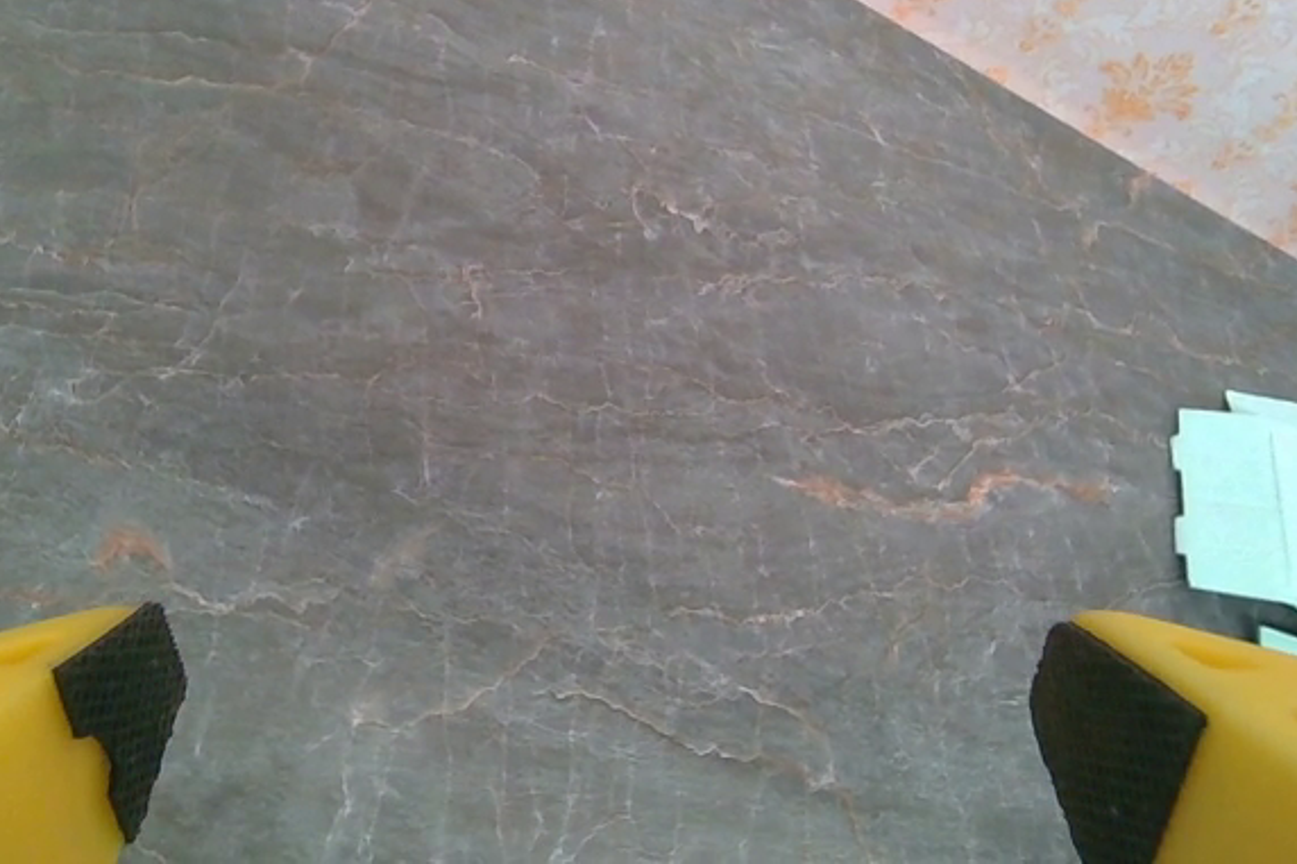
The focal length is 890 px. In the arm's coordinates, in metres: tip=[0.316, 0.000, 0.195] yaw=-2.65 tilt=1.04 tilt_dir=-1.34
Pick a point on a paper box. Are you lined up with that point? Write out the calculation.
Paper box: at (1255, 497)
Where the gripper would land if lowered vertically: (347, 772)
Offset right in the image ≈ 0.393 m
Offset up in the image ≈ 0.119 m
Image right, in the arm's axes = (cos(yaw), sin(yaw)) = (cos(-2.65), sin(-2.65)) = (-0.882, -0.472)
Image up, in the arm's axes = (-sin(yaw), cos(yaw)) = (0.472, -0.882)
Move = offset right × image right + offset up × image up = 0.393 × (-0.882, -0.472) + 0.119 × (0.472, -0.882) = (-0.290, -0.290) m
Goal = tip + move = (0.316, 0.000) + (-0.290, -0.290) = (0.026, -0.290) m
Distance to move = √((-0.290)² + (-0.290)²) = 0.410 m
Lined up (within 0.02 m)? 0.410 ≥ 0.02, so no
